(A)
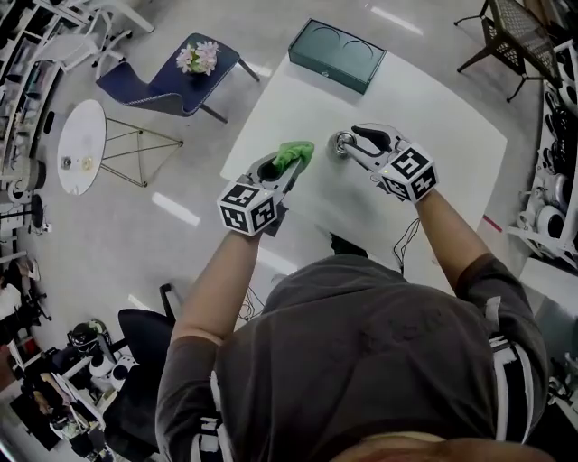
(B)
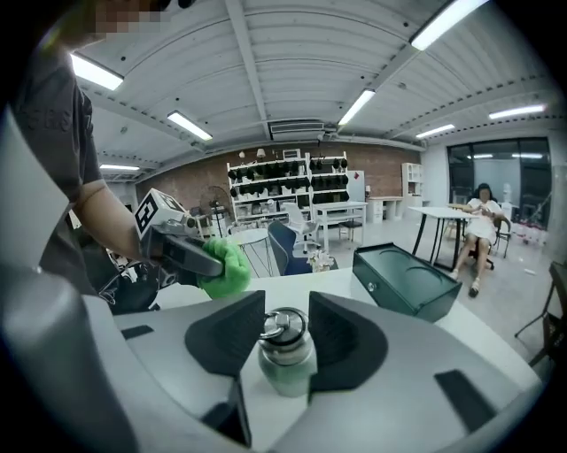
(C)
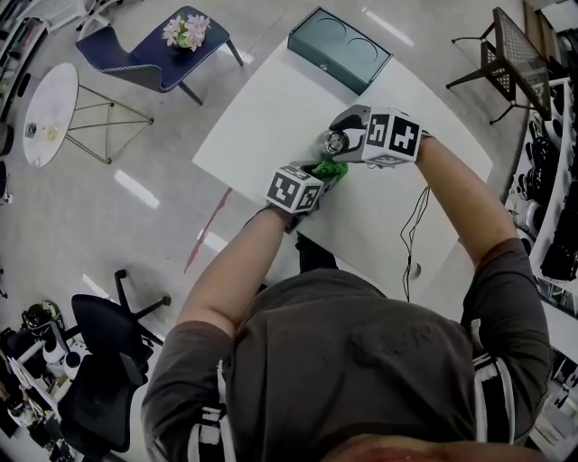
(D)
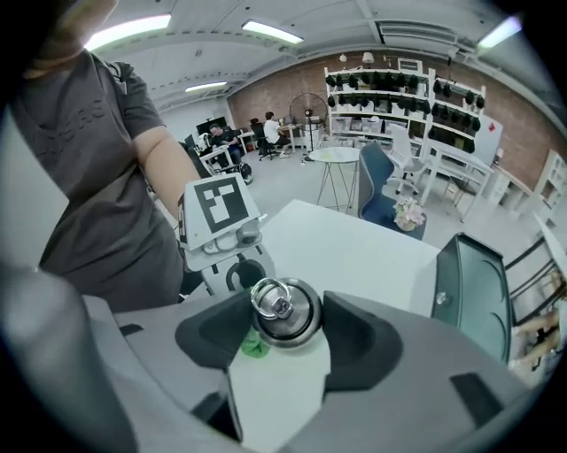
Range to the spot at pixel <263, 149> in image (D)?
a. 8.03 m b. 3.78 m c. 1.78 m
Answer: b
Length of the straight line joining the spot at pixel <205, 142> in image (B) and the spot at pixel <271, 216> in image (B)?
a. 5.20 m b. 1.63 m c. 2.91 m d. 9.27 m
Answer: c
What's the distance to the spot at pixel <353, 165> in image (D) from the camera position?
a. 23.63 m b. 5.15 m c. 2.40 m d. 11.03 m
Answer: c
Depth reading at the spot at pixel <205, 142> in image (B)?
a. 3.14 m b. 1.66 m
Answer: a
